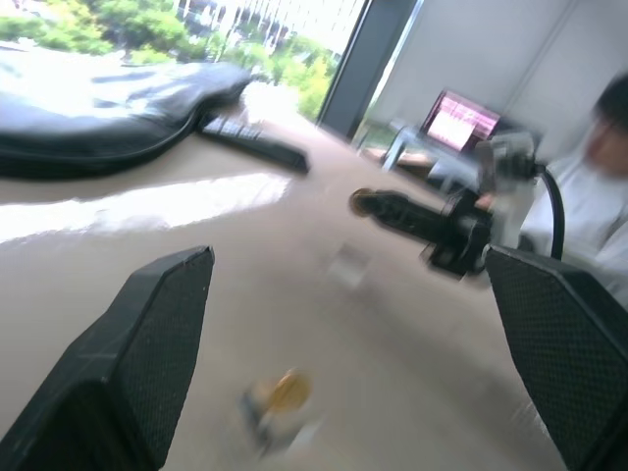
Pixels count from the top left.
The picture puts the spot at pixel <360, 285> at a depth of 355 millimeters.
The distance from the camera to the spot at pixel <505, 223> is 315 millimeters.
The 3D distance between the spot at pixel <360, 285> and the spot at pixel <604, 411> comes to 296 millimeters.
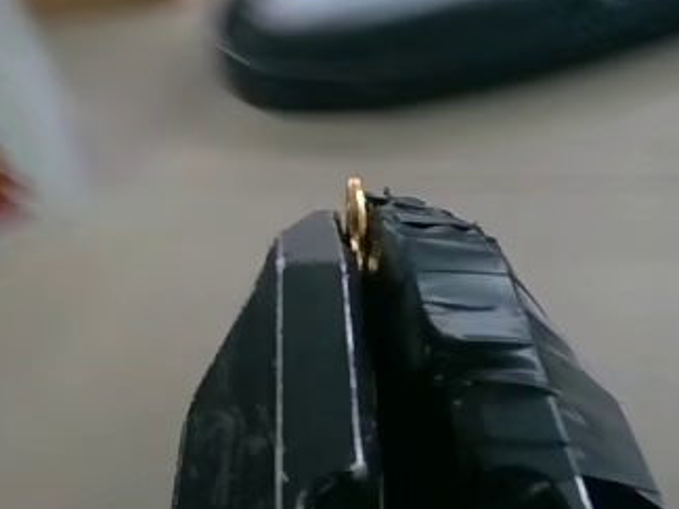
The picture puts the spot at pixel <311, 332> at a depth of 72 millimeters.
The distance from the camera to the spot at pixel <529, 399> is 66 millimeters.
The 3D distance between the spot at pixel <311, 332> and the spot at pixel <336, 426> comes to 11 millimeters.
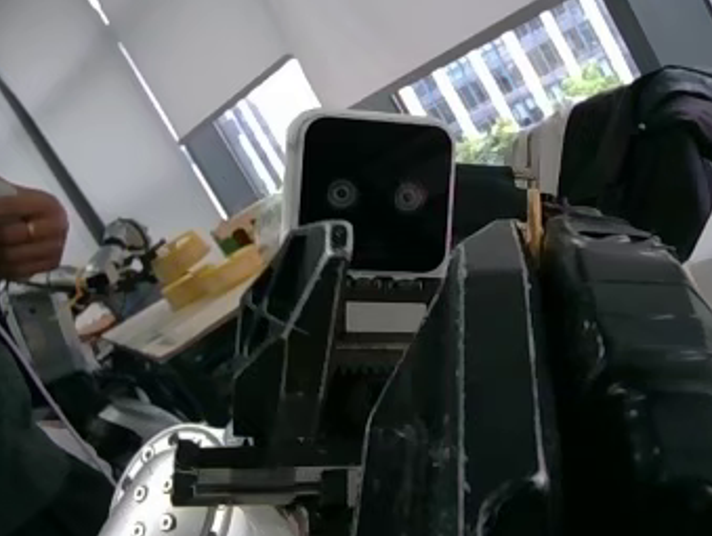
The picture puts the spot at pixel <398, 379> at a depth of 72 millimeters.
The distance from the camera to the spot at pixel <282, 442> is 163 millimeters.
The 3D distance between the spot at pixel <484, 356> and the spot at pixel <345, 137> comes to 143 millimeters.
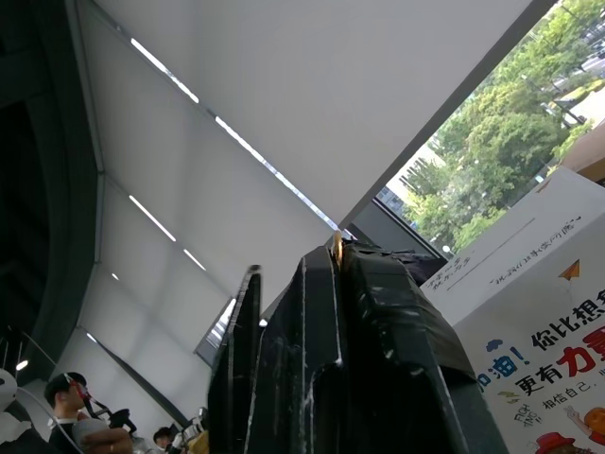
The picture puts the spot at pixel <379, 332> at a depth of 61 millimeters.
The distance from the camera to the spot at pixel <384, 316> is 62 millimeters.
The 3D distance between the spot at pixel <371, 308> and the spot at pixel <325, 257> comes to 22 millimeters.
